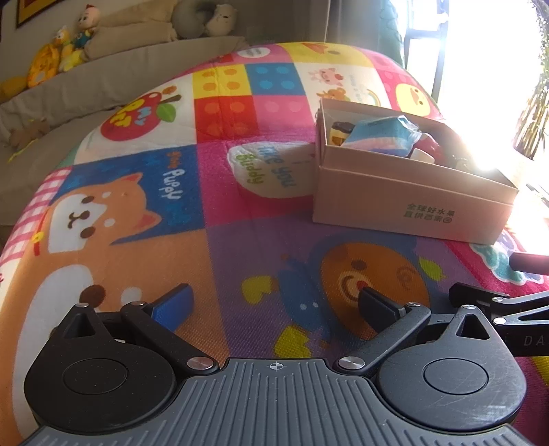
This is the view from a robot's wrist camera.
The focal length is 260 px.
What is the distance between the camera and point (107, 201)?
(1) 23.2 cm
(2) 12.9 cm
1
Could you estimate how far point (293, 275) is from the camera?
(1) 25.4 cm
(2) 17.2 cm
2
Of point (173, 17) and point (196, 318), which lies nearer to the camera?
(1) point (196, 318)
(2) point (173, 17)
1
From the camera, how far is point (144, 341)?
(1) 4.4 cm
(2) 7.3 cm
2
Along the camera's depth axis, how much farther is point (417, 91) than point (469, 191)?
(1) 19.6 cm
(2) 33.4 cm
2
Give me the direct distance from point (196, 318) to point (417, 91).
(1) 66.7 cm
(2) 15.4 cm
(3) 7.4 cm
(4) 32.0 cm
1
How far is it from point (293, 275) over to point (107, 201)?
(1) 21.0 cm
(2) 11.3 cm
1
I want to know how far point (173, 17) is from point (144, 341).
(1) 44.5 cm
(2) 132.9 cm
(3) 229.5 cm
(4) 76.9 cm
2
